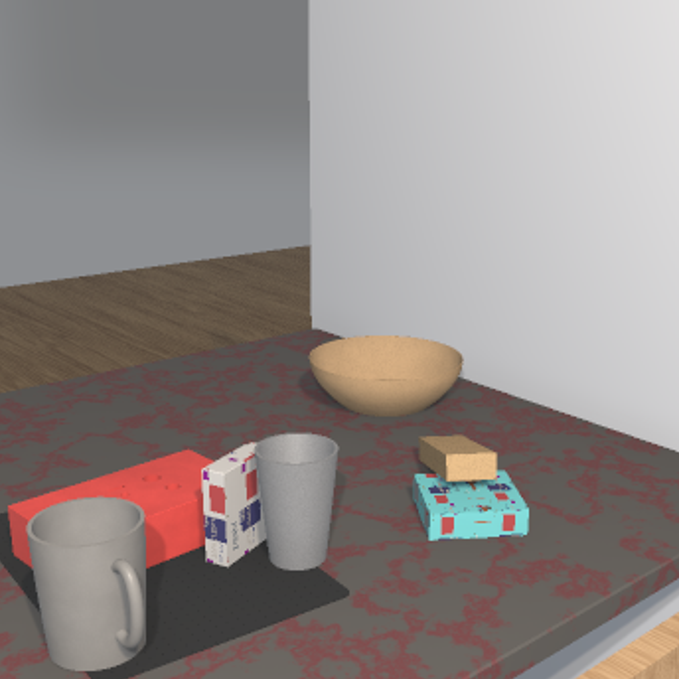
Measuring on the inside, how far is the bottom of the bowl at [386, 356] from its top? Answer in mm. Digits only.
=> 54
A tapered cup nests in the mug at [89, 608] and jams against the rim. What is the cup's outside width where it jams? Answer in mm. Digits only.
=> 77
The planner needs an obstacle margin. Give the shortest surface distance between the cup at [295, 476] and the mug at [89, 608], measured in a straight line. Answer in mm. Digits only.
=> 123
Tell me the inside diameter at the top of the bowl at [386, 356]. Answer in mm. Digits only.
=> 199
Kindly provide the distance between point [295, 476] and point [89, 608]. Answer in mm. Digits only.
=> 202
